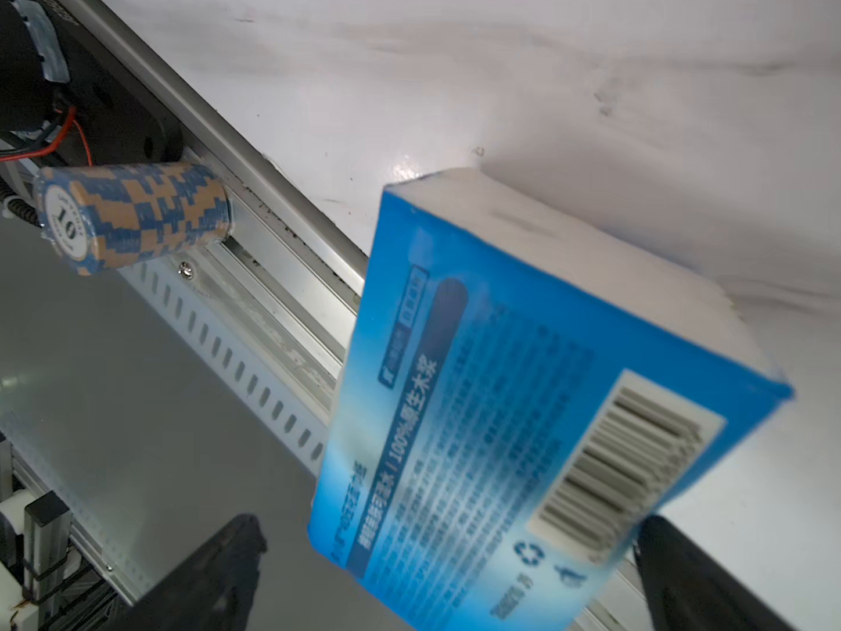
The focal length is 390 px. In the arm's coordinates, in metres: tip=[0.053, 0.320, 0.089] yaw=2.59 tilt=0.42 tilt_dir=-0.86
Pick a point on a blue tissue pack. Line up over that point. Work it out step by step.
Blue tissue pack: at (505, 408)
Going straight down, the gripper lands at: (466, 505)
Gap right in the image ≈ 0.009 m
Gap up in the image ≈ 0.030 m
Image right, in the arm's axes = (cos(yaw), sin(yaw)) = (cos(2.59), sin(2.59)) = (-0.852, 0.524)
Image up, in the arm's axes = (-sin(yaw), cos(yaw)) = (-0.524, -0.852)
Move = gap right × image right + gap up × image up = 0.009 × (-0.852, 0.524) + 0.030 × (-0.524, -0.852) = (-0.023, -0.021) m
New position = tip + move = (0.053, 0.320) + (-0.023, -0.021) = (0.030, 0.299) m
Distance to move = √((-0.023)² + (-0.021)²) = 0.031 m
Lined up already (within 0.02 m)? 0.031 ≥ 0.02, so no
